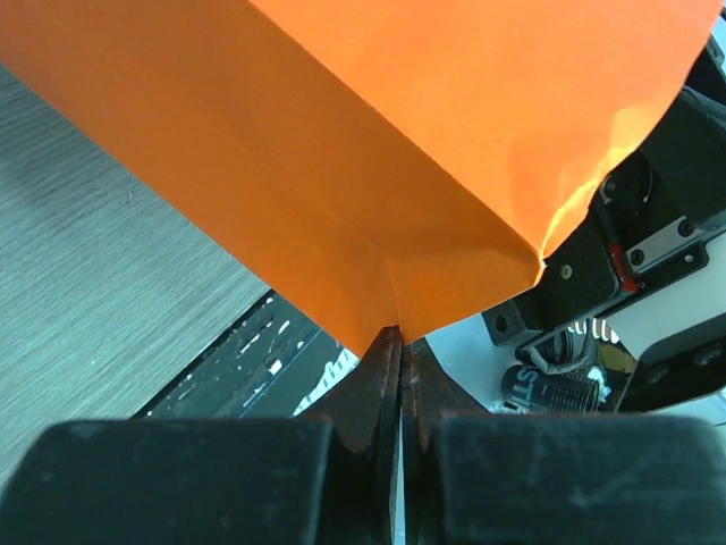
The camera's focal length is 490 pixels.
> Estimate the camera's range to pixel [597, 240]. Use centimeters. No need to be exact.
17
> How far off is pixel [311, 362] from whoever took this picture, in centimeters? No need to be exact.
44
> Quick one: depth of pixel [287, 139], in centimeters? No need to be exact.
12
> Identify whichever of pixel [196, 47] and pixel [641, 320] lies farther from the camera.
pixel [641, 320]
